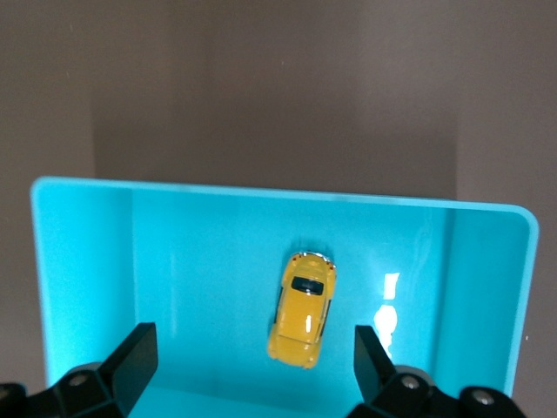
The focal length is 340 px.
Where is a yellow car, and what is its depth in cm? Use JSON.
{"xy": [310, 273], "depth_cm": 28.4}
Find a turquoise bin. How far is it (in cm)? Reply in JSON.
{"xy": [184, 257], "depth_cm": 33.1}
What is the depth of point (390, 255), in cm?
29.6
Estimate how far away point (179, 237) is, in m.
0.329
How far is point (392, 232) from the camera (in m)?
0.293
